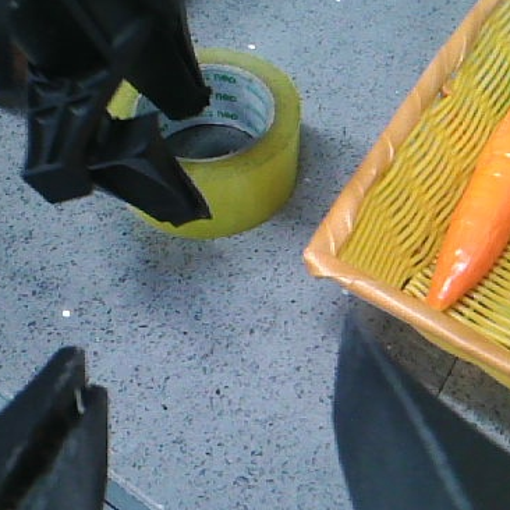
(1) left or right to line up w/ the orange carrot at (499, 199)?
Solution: Right
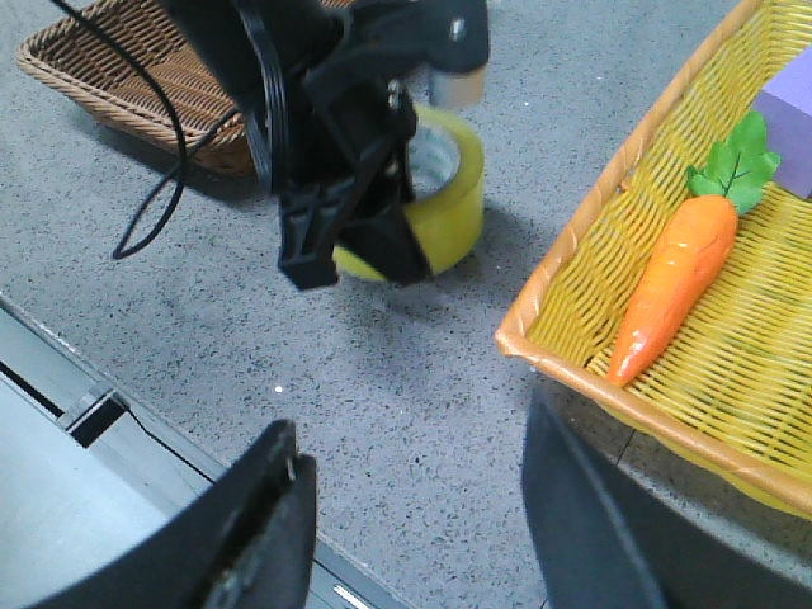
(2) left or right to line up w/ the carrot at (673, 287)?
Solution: Right
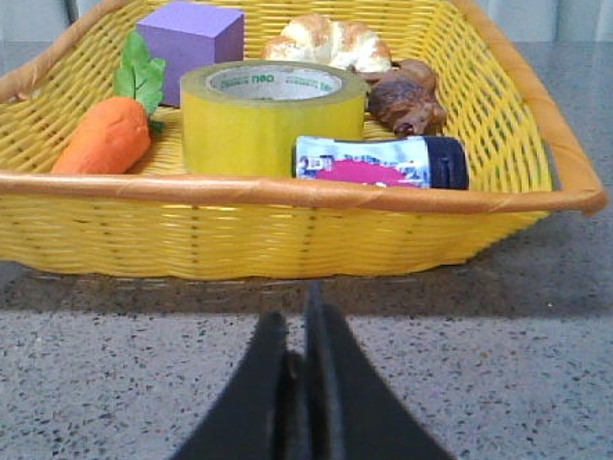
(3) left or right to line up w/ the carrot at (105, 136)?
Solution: Left
